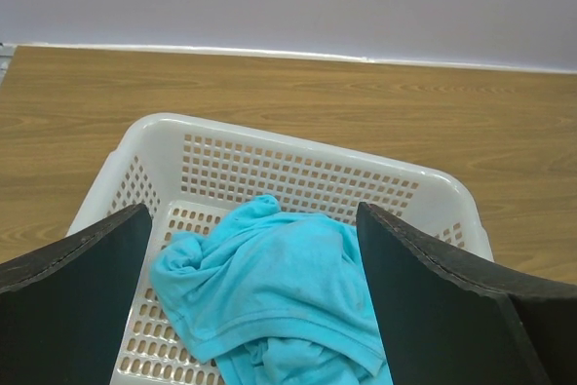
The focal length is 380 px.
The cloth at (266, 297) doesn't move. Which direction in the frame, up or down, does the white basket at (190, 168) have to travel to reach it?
Down
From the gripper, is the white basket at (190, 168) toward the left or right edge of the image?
Left
